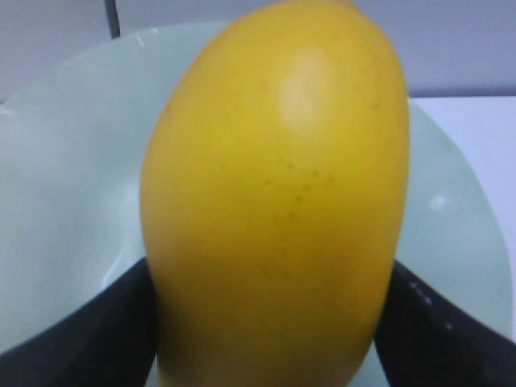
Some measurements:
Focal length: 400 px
The mango at [273, 194] sideways from the fingers: how far (centimeters)?
0.1 to the right
State the up/down offset of the mango at [273, 194] from the gripper's pointing line in the end effector's frame. Measure in centimeters.
4.3 up
What depth would a depth sensor at the camera report for the mango at [273, 194] (centimeters)? Digits only.
7.5
